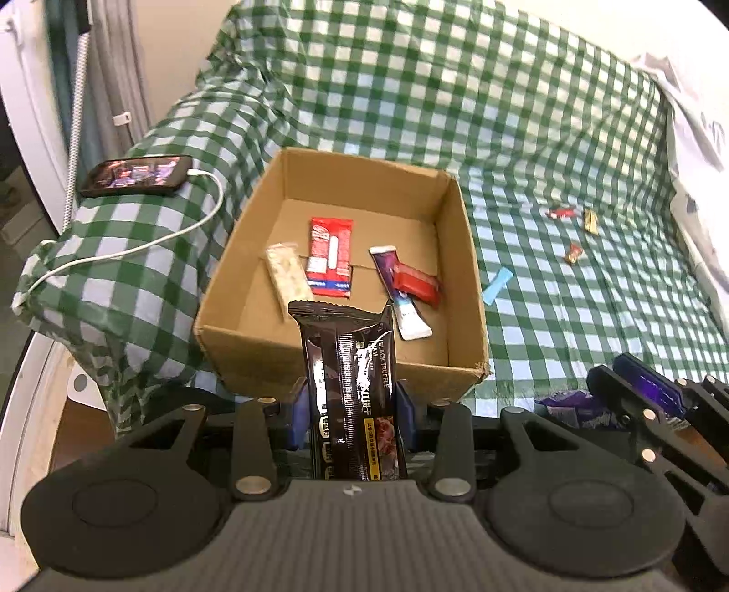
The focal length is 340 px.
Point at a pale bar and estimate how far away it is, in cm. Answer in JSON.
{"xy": [287, 273], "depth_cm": 42.1}
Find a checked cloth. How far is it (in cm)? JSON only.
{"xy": [410, 91], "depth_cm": 63.5}
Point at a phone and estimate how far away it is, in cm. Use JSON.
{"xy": [137, 176], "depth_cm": 34.3}
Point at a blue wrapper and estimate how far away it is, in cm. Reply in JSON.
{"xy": [498, 285], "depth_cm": 52.2}
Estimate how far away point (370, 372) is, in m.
0.14
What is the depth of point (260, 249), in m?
0.46
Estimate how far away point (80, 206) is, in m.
0.31
